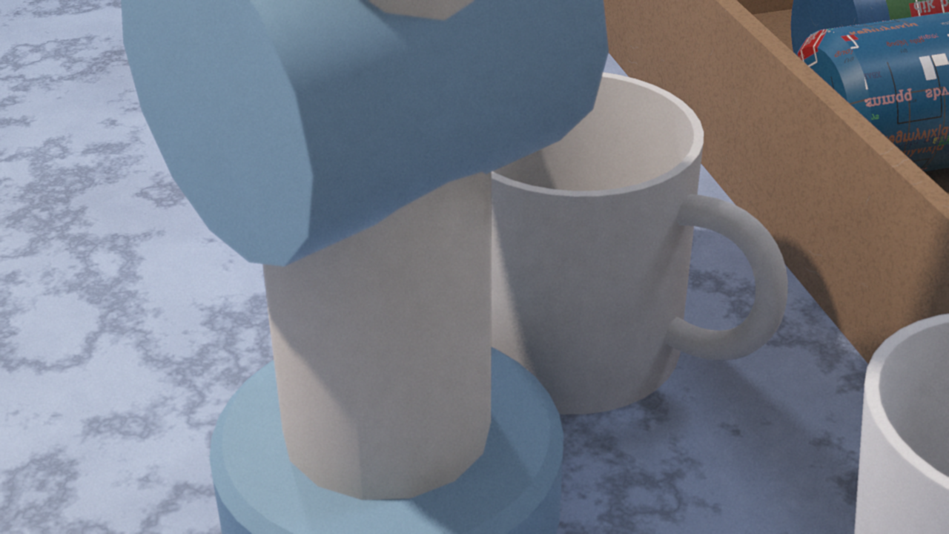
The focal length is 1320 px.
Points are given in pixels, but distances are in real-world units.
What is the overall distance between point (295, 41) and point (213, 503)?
19.3 centimetres

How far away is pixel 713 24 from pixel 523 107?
25.6cm

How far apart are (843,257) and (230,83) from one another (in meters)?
0.262

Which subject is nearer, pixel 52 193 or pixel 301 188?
pixel 301 188

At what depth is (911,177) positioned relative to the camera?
41.9 cm

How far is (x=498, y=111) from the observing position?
29.7 centimetres

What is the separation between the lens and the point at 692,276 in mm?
503

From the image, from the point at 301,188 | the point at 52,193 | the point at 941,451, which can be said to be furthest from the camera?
the point at 52,193

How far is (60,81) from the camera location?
637 mm

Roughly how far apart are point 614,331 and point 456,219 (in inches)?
4.70

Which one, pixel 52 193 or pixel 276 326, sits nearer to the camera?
pixel 276 326

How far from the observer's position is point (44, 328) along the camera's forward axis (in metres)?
0.479

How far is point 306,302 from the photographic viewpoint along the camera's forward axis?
1.070 feet

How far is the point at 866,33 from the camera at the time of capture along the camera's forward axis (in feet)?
1.713

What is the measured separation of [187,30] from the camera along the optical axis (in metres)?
0.286

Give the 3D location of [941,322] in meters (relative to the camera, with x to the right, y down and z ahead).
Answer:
(0.114, 0.014, 0.322)

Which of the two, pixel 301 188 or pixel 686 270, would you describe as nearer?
pixel 301 188

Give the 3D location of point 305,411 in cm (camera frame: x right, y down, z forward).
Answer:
(-4.5, 3.9, 35.1)

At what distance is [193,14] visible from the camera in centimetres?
28.1

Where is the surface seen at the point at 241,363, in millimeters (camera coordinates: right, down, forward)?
(-82, 34, 462)

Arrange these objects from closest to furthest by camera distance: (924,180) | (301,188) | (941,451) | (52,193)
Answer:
1. (301,188)
2. (941,451)
3. (924,180)
4. (52,193)

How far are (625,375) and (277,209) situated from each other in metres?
0.182

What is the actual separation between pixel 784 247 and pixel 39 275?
0.287 metres
